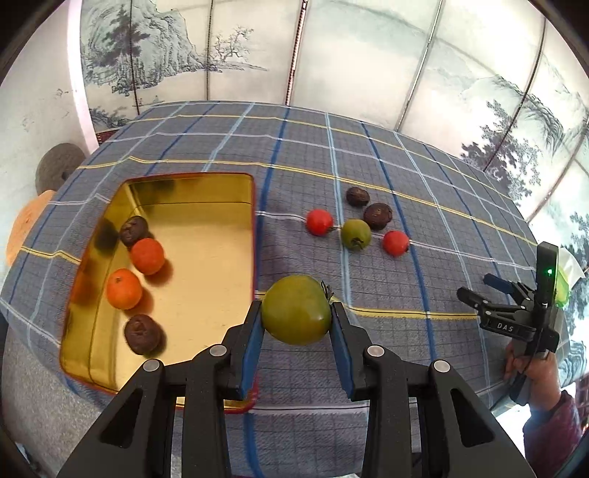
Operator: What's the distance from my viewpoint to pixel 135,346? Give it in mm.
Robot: 145 mm
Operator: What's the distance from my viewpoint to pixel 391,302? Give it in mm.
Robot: 230 mm
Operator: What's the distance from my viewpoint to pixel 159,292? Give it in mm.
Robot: 197 mm
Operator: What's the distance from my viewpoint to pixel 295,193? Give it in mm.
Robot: 312 mm
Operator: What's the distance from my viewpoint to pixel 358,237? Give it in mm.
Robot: 243 mm
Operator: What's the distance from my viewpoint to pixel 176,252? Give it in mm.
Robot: 227 mm
